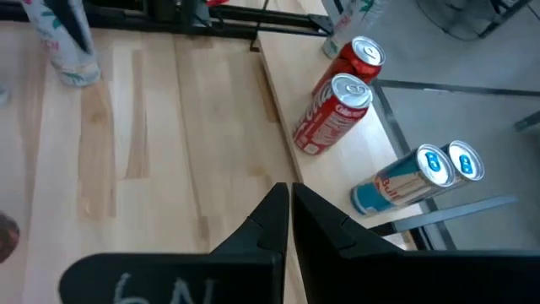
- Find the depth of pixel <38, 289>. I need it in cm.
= 28.7
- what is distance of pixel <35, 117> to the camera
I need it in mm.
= 364
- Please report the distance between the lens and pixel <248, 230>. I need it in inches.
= 2.7
